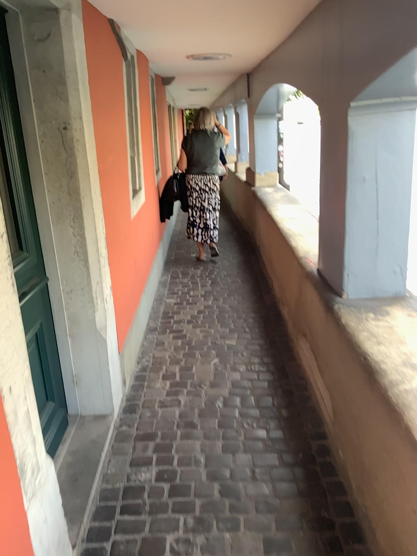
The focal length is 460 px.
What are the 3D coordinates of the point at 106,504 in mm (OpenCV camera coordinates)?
(-407, 934, 1865)

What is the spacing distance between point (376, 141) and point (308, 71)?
32.3 inches

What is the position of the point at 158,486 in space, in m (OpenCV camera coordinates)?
(-0.21, 0.90, 1.95)

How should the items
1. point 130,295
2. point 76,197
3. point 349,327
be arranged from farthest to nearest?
point 130,295 > point 76,197 > point 349,327

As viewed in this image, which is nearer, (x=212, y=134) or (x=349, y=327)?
(x=349, y=327)

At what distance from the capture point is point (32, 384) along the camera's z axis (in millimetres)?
1972

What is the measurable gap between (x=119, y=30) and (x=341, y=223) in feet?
5.48

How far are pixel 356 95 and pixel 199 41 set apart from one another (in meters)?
1.74

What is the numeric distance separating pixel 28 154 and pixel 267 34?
1893mm

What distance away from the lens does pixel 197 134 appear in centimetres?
482

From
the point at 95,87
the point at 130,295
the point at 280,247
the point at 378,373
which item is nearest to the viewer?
the point at 378,373

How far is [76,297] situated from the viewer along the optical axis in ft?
7.13

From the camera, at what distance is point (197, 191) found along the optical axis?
16.3 ft

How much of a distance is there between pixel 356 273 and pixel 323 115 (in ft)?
2.63

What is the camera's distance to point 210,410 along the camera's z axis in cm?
248

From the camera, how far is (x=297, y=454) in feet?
6.94

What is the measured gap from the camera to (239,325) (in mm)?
3562

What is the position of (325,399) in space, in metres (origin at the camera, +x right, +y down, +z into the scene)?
(0.58, 0.63, 2.29)

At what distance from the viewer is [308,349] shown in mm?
2654

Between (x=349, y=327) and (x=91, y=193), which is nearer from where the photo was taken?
(x=349, y=327)

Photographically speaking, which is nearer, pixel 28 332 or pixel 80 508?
pixel 80 508

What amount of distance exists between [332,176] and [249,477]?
144 centimetres

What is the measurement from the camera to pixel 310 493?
1.88 meters
